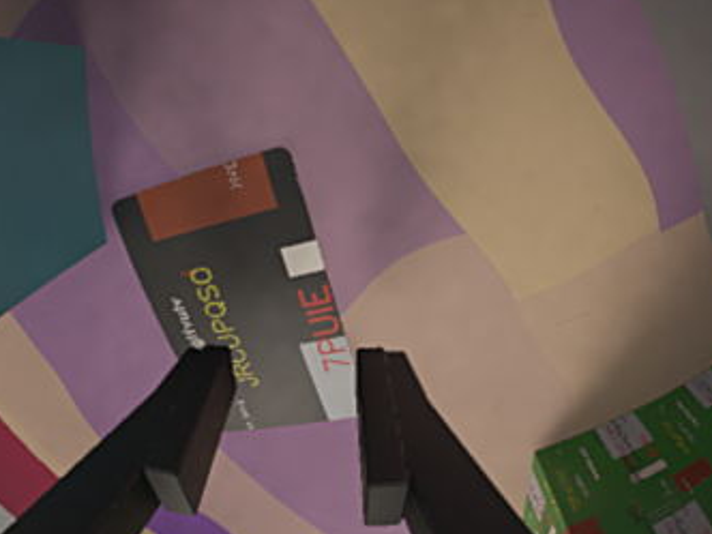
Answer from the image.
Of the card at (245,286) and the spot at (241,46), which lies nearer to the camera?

the spot at (241,46)

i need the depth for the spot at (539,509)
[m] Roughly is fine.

0.13 meters

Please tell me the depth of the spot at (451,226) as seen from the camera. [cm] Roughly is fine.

9 centimeters

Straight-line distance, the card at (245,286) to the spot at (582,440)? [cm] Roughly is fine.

14 centimeters

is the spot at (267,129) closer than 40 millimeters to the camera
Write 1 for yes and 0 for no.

0

